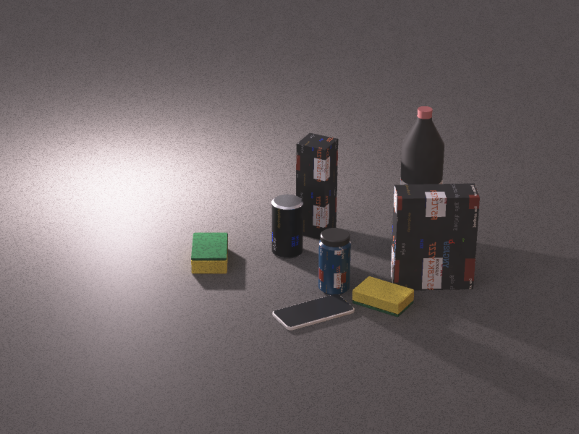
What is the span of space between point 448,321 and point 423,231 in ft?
0.612

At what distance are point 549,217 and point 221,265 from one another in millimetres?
763

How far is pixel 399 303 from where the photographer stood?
9.745 feet

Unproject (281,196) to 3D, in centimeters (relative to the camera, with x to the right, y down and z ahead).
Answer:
(-1.7, -4.3, 317.6)

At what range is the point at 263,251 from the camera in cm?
321.7

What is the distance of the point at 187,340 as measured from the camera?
2.902 m

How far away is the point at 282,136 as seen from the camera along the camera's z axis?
374.0cm

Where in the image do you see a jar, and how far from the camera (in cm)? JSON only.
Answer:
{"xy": [334, 261], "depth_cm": 301.4}

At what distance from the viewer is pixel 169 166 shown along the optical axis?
3.586 m

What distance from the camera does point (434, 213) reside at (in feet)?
9.829

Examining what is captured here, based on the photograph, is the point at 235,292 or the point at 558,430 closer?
the point at 558,430

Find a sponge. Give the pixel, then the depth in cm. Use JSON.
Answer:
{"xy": [209, 253], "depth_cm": 312.9}

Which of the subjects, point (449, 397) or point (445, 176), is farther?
point (445, 176)

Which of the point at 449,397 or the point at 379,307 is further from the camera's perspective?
the point at 379,307

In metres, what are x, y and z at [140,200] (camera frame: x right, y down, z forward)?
(-0.337, -0.038, 3.427)

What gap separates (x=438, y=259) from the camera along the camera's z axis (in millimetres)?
3044

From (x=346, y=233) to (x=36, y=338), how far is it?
0.639m

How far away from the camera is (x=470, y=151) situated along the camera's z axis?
366.9 cm

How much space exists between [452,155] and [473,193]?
65.9 centimetres
